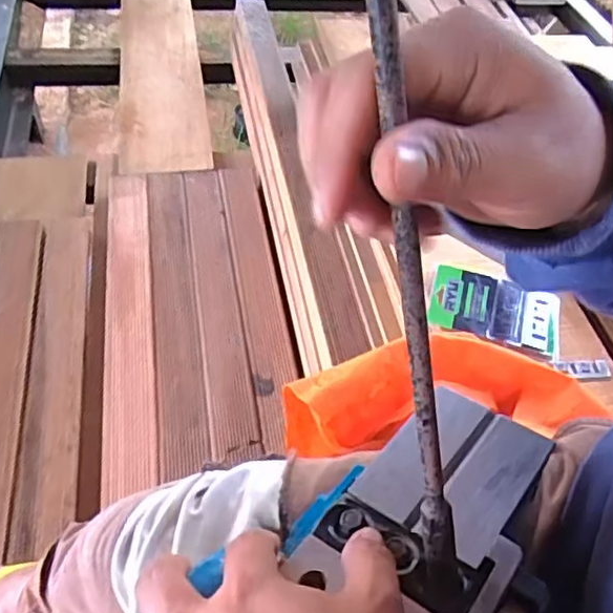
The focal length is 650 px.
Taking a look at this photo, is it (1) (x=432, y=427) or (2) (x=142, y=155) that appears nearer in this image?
(1) (x=432, y=427)

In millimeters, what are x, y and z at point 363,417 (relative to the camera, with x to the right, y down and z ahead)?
(57, 106, 629)

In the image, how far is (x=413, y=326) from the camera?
0.742ft

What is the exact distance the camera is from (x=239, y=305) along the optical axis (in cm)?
113.8

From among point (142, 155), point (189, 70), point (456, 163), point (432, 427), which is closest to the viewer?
point (456, 163)

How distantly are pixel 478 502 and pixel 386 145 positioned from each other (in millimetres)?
209

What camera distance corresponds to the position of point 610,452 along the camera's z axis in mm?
414

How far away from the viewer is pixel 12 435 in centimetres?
97.1

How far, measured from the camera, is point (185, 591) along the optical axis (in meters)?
0.281

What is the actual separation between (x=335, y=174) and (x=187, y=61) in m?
1.751

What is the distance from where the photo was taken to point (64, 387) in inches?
40.41

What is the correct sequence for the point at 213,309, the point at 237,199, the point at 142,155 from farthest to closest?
the point at 142,155
the point at 237,199
the point at 213,309

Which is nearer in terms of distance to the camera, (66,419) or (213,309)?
(66,419)

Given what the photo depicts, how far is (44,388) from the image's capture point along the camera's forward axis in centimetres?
103.2

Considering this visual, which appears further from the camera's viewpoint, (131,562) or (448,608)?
(131,562)

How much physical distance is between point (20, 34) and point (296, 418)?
1.911m

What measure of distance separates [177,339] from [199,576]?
778mm

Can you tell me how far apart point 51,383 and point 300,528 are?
79.7 cm

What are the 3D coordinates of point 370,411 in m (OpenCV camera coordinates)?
(0.062, 0.101, 0.627)

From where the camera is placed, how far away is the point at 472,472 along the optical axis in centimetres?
33.1

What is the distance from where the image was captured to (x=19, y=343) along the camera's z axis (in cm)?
110.9

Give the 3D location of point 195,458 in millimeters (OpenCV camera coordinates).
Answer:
(-146, 205, 921)

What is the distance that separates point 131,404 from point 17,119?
1.164 m
